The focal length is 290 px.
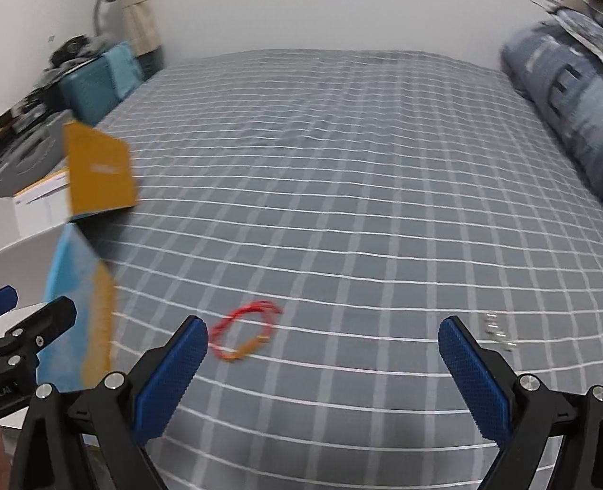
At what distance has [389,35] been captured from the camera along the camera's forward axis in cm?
82.3

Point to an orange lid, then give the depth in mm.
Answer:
(100, 173), 339 mm

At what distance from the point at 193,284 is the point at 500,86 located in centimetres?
103.2

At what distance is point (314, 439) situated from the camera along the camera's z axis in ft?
0.710

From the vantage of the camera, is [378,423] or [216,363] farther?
[216,363]

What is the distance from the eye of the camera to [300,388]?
0.249 m

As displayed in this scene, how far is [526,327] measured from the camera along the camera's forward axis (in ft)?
0.825

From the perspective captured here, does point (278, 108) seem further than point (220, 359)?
Yes

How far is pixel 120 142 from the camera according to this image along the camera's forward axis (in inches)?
16.27

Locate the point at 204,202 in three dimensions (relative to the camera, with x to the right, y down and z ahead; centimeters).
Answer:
(-16.0, -6.8, 45.8)

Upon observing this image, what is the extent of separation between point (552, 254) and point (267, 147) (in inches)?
21.70

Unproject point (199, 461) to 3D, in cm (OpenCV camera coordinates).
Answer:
(-9.9, 20.0, 20.5)

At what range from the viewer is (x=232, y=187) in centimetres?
48.0

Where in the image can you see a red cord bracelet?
[245, 332]

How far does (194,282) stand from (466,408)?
33.4cm

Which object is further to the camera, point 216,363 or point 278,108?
point 278,108

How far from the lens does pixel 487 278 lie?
308 mm

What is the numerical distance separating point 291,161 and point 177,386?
486 millimetres

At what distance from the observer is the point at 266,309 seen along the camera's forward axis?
1.017ft
